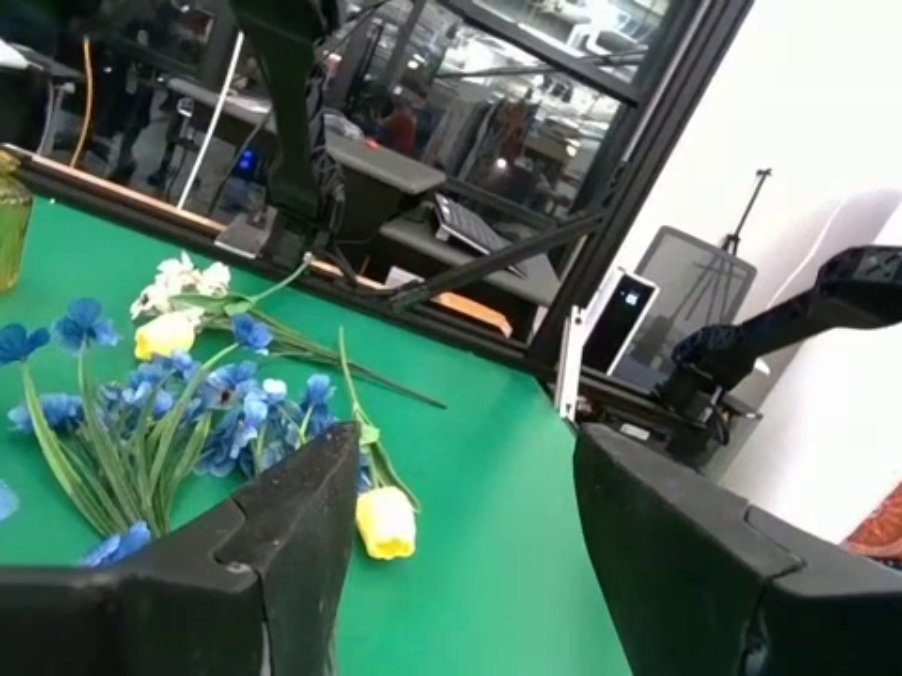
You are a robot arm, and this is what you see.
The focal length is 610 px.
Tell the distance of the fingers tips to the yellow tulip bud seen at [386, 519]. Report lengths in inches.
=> 10.6 in
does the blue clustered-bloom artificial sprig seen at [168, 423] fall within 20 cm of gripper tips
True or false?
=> False
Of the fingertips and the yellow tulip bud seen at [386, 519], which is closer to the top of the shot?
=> The fingertips
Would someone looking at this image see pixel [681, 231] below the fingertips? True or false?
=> False
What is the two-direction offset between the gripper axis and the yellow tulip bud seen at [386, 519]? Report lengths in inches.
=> Left: 0.8 in and down: 6.6 in
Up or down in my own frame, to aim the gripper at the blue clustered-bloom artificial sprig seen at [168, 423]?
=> Down
